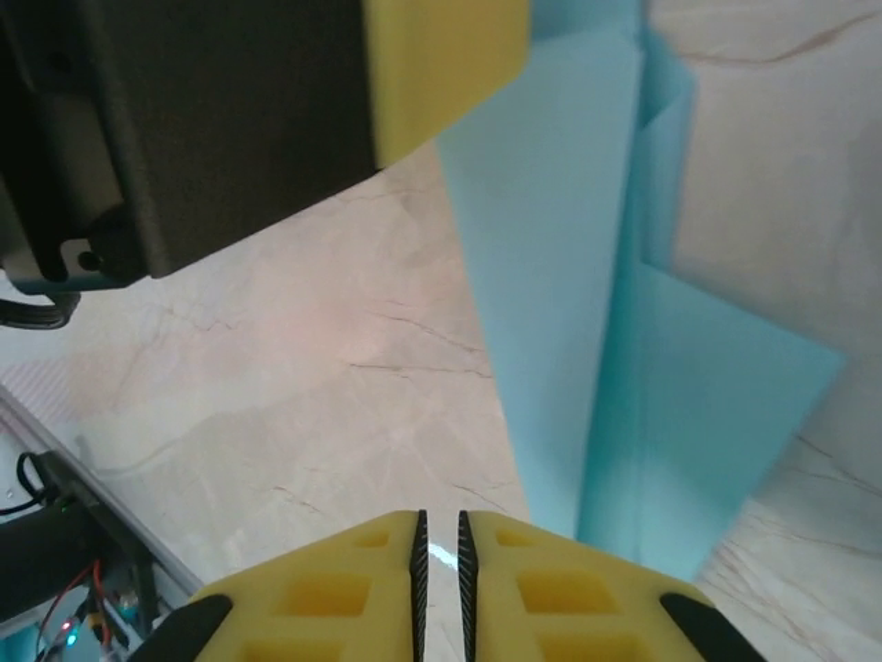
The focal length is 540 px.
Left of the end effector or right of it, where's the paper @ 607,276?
Right
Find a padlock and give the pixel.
I can't find the padlock in this picture.
